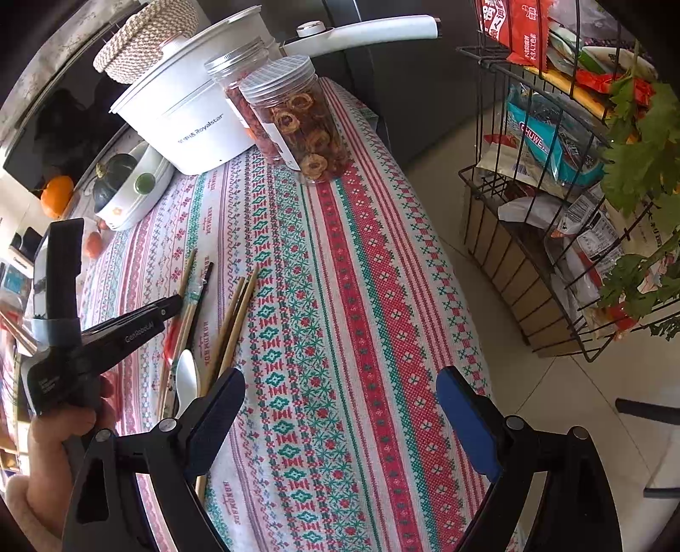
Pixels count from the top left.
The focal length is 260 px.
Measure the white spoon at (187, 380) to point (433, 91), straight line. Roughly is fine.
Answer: about 66 centimetres
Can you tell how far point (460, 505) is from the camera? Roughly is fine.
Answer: about 11 centimetres
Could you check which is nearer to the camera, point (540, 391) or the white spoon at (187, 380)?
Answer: the white spoon at (187, 380)
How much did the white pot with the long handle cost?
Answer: I can't tell what the pot cost from a photo.
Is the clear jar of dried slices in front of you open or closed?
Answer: Closed, with its lid on
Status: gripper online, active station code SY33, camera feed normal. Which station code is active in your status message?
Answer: SY33
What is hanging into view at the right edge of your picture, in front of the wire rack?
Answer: Green leaves of a plant
